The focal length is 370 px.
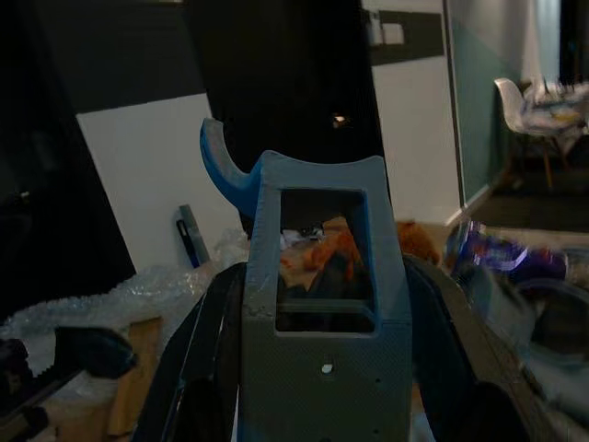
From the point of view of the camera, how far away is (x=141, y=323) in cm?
42.1

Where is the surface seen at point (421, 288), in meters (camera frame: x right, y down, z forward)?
(0.029, 0.017, 0.085)

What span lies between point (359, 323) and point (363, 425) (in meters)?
0.022

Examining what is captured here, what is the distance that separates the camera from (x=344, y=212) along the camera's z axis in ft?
0.364

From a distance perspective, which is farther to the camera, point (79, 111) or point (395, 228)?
point (79, 111)

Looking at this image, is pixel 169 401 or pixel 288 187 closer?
pixel 169 401

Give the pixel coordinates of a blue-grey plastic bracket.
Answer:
(318,276)

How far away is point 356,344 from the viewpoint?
82mm

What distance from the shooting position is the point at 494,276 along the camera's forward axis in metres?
0.318

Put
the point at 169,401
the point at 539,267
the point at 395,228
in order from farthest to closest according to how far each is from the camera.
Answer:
the point at 539,267, the point at 395,228, the point at 169,401

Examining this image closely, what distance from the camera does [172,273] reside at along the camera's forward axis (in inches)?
17.15

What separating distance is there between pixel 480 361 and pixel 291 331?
0.133 ft

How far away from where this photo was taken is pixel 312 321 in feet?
0.286

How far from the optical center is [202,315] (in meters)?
0.077

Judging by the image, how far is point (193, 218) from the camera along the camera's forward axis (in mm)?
1004

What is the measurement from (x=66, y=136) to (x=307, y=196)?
2.937 ft

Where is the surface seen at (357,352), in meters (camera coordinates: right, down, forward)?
(0.014, 0.030, 0.082)

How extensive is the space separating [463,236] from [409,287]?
0.301 metres
